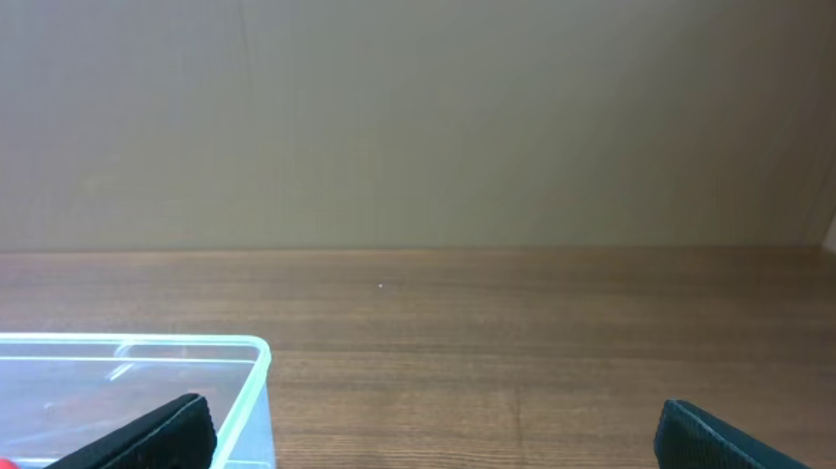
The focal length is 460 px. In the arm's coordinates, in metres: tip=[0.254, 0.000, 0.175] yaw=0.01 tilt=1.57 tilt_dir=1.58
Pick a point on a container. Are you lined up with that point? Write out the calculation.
Container: at (76, 385)
Spot straight below the gripper: below the image
Gap right in the image: about -0.236 m
Gap up in the image: about 0.161 m
Image right, in the arm's axes = (cos(yaw), sin(yaw)) = (cos(0.01), sin(0.01)) = (1.000, 0.010)
Image up, in the arm's axes = (-sin(yaw), cos(yaw)) = (-0.010, 1.000)
Move = gap right * image right + gap up * image up = -0.236 * (1.000, 0.010) + 0.161 * (-0.010, 1.000) = (-0.238, 0.159) m
Target = tip + move = (0.254, 0.000) + (-0.238, 0.159) = (0.016, 0.159) m
Length of the move = sqrt((-0.238)^2 + 0.159^2) = 0.286 m
Lined up (within 0.02 m)? 0.286 >= 0.02, so no
